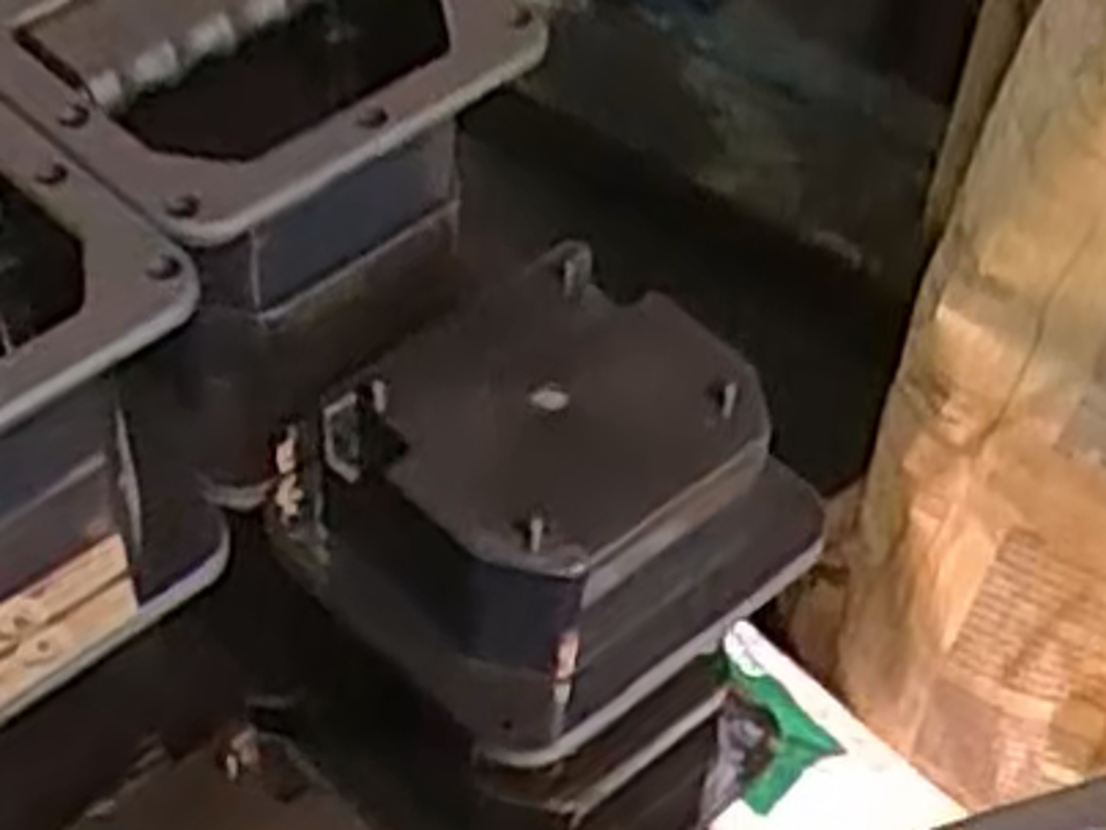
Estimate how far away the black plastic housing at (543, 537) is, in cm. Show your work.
Opposite edges: (369, 649), (738, 353)
Real span: about 15.1 cm
Apparent span = sqrt((738 - 369)^2 + (649 - 353)^2) = 473 px
Focal length: about 1820 px
Depth = focal length * real span / apparent span = 1820 * 15.1 / 473 = 58.1 cm
